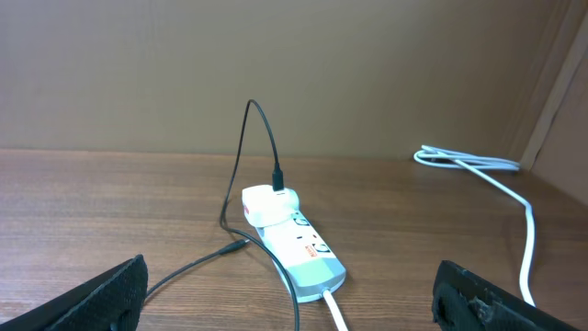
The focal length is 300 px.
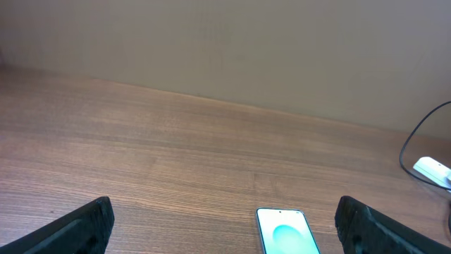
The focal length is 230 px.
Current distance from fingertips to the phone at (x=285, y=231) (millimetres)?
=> about 239 millimetres
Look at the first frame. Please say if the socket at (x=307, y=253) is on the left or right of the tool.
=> right
